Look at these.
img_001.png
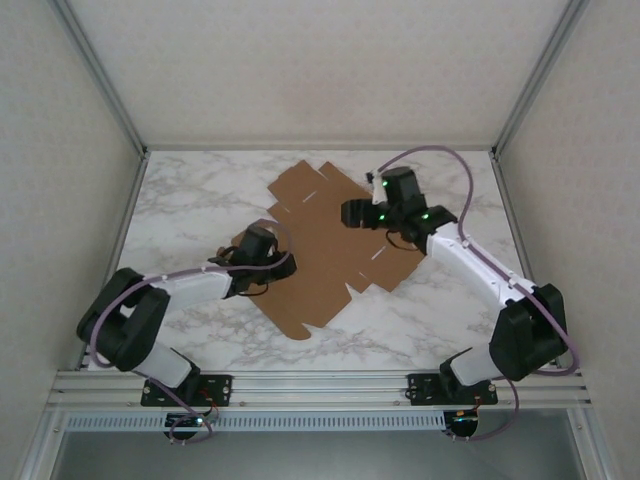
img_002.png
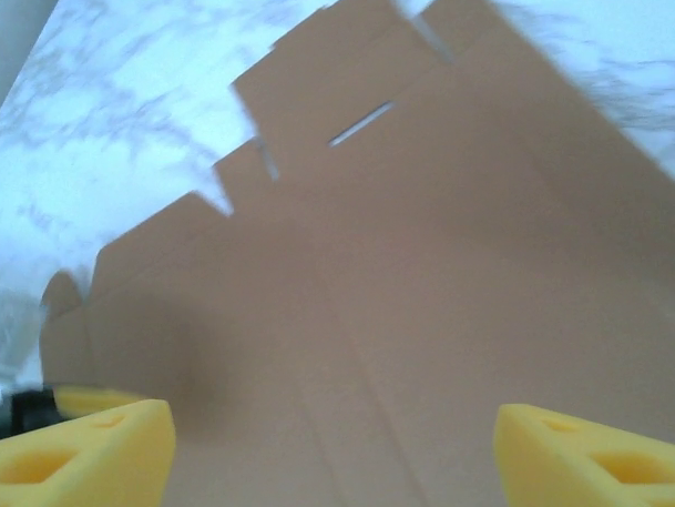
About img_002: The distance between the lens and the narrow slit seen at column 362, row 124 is 35.2 cm.
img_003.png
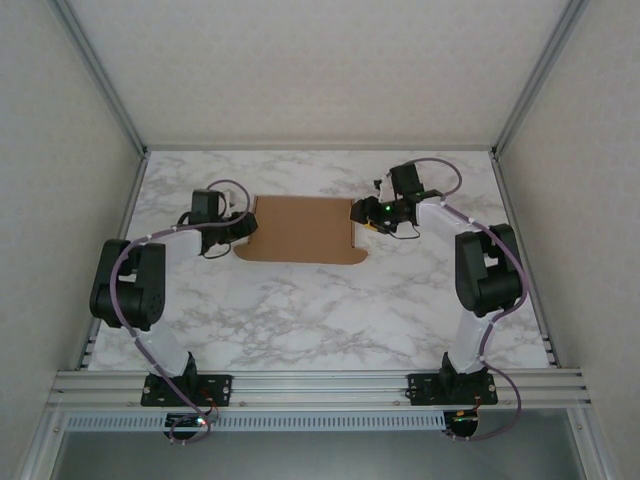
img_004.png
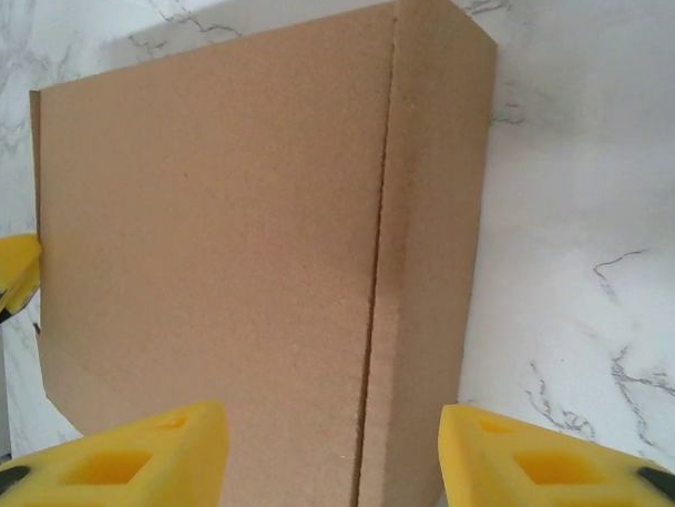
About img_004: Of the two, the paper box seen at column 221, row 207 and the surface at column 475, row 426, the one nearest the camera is the surface at column 475, row 426.
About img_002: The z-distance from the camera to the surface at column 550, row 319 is 25.7 cm.
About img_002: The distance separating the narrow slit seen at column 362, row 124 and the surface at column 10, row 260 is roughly 39.8 cm.
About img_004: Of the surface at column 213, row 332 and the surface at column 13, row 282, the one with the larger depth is the surface at column 13, row 282.
